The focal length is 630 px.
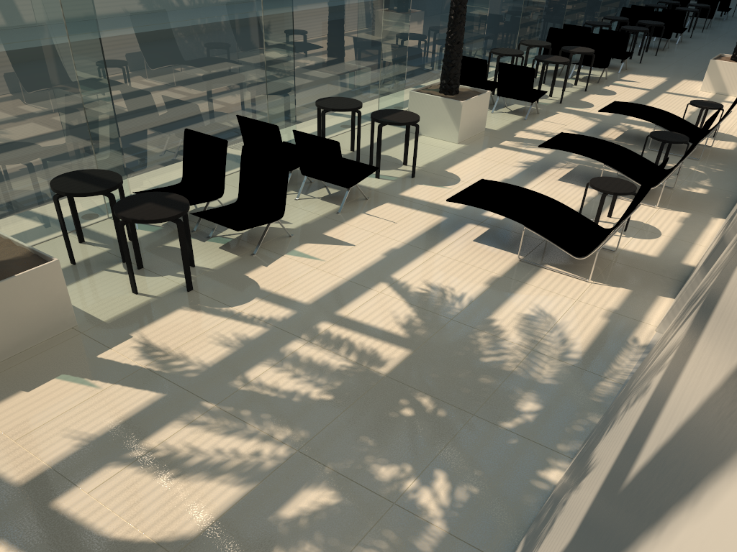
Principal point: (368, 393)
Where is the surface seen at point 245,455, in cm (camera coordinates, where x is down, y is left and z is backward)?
(44, 87, -441)

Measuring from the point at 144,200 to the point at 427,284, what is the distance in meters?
2.87

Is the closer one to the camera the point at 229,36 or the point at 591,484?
the point at 591,484

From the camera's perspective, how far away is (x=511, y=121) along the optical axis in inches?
454

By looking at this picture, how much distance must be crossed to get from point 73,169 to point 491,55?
34.0 ft

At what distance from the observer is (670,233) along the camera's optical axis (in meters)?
7.80

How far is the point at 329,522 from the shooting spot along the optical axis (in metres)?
3.97

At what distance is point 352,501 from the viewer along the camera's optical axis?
13.5ft

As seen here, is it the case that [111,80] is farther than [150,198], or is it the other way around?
[111,80]

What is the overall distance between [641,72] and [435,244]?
11911mm

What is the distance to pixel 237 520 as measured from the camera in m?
3.95

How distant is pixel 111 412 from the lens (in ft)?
15.4

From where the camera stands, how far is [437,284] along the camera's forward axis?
21.3 ft

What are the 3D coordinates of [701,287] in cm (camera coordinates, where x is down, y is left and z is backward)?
(-54, -171, -322)

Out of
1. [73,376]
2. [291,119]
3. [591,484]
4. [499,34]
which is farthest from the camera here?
[499,34]

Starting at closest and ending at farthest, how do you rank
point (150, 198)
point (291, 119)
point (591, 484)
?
point (591, 484)
point (150, 198)
point (291, 119)

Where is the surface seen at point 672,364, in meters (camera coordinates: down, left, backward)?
(-0.09, -0.95, -1.96)

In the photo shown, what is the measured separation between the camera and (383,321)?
5.88m

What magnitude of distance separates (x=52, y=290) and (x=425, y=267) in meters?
3.64

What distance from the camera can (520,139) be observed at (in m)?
10.7

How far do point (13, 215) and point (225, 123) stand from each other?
3098 millimetres

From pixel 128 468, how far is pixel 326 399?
1.54m

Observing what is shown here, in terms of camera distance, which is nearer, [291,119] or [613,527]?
[613,527]
